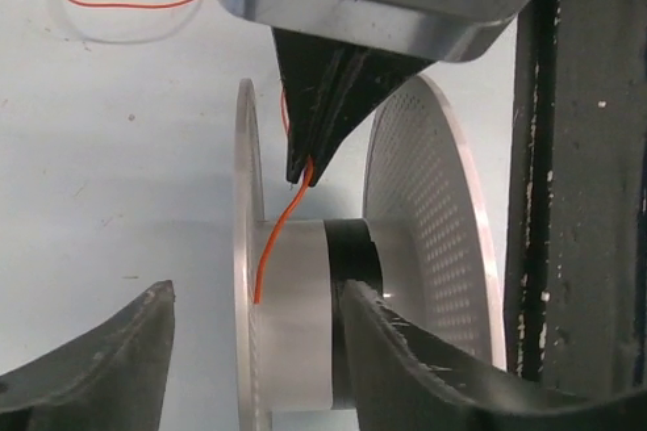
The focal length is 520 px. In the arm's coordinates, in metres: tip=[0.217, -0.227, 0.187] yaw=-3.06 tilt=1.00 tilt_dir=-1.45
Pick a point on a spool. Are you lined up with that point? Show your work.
Spool: at (420, 245)
Spot straight below the gripper: (265, 293)
Gap right in the picture ≈ 0.057 m
Gap up in the picture ≈ 0.017 m
Picture right, in the arm's axes = (cos(yaw), sin(yaw)) = (cos(-3.06), sin(-3.06)) = (-0.997, -0.082)
Picture up, in the arm's axes = (-sin(yaw), cos(yaw)) = (0.082, -0.997)
Move = gap right × picture right + gap up × picture up = 0.057 × (-0.997, -0.082) + 0.017 × (0.082, -0.997) = (-0.055, -0.022) m
Target = tip + move = (0.217, -0.227) + (-0.055, -0.022) = (0.162, -0.249) m
Length of the move = √((-0.055)² + (-0.022)²) = 0.059 m
Lined up (within 0.02 m)? 0.059 ≥ 0.02, so no
